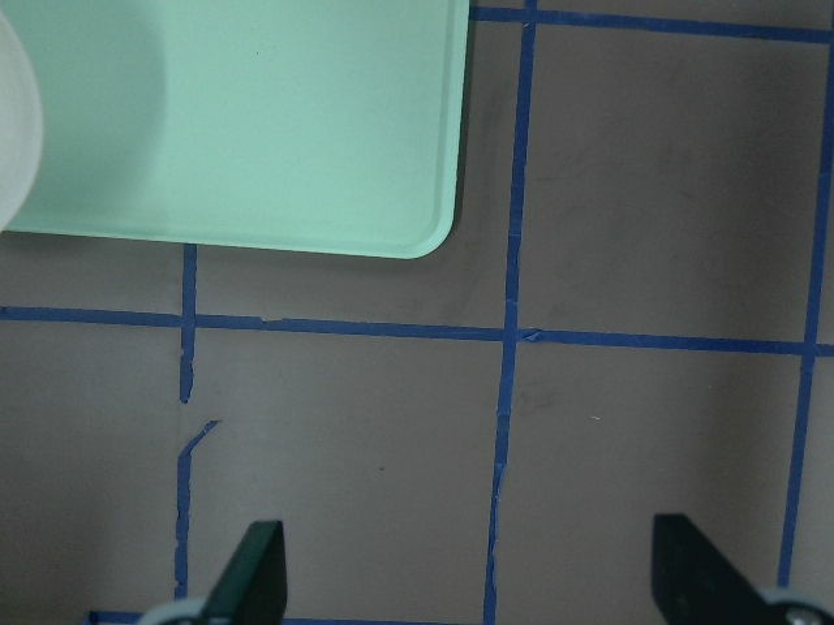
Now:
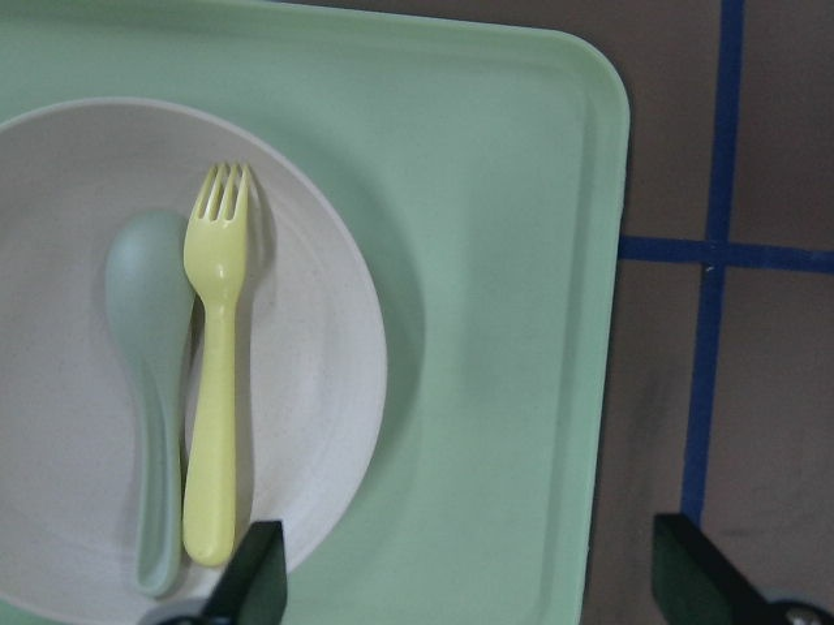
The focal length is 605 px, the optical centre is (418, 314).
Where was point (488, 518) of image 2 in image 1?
[403, 172]
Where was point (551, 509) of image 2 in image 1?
[439, 165]
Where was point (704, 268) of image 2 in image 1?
[523, 25]
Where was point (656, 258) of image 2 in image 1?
[495, 19]
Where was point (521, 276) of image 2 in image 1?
[418, 29]
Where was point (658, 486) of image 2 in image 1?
[500, 153]
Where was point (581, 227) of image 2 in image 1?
out of view
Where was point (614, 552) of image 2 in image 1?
[476, 192]
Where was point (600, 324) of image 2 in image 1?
[462, 55]
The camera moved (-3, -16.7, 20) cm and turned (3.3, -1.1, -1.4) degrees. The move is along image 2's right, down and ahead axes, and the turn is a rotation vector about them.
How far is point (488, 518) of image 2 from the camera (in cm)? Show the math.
Same point in image 1: (403, 172)
Lens distortion: small
Without the rotation = (403, 172) rotated by (-3.3, 1.1, 1.4) degrees = (418, 208)
Shift in y = 208 - 518 = -310 px
Pixels from centre = 208 - 314 = -106 px
Depth = (focal length * move down - pixels from centre * move ahead) / shift = (605 * (-16.7) - (-106) * 20) / (-310) = (-10103.5 - (-2120)) / (-310) = -7983.5 / (-310) = 25.8 cm
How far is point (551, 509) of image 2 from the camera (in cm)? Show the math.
Same point in image 1: (439, 165)
Lens distortion: small
Without the rotation = (439, 165) rotated by (-3.3, 1.1, 1.4) degrees = (453, 202)
Shift in y = 202 - 509 = -307 px
Pixels from centre = 202 - 314 = -112 px
Depth = (focal length * move down - pixels from centre * move ahead) / shift = (605 * (-16.7) - (-112) * 20) / (-307) = (-10103.5 - (-2240)) / (-307) = -7863.5 / (-307) = 25.6 cm
